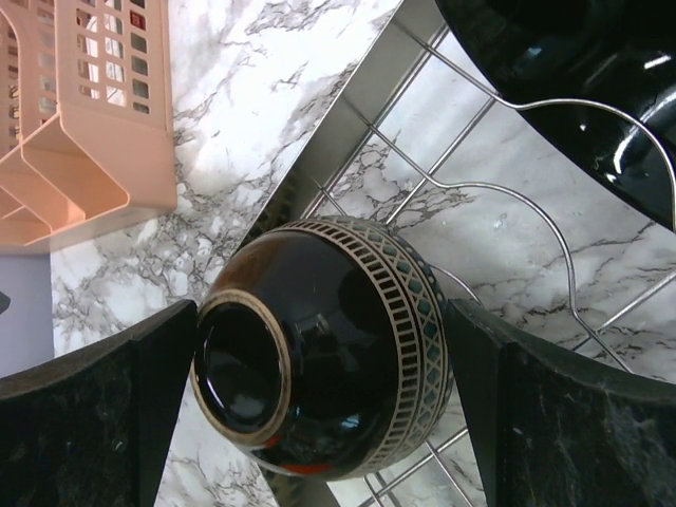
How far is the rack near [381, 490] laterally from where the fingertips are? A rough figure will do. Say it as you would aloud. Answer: right three centimetres
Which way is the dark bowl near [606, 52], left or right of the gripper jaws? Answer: right
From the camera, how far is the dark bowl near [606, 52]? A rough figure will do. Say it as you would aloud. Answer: twelve centimetres
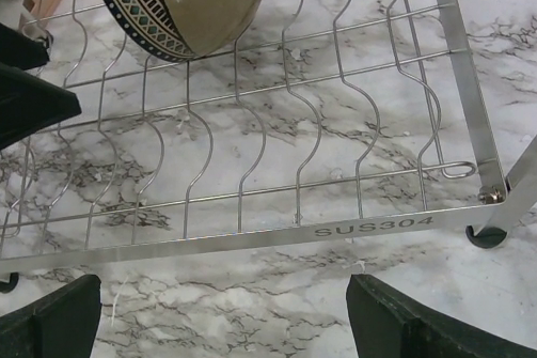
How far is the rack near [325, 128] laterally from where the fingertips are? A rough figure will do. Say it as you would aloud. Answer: right seven centimetres
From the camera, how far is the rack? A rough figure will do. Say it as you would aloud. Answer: thirty-three centimetres
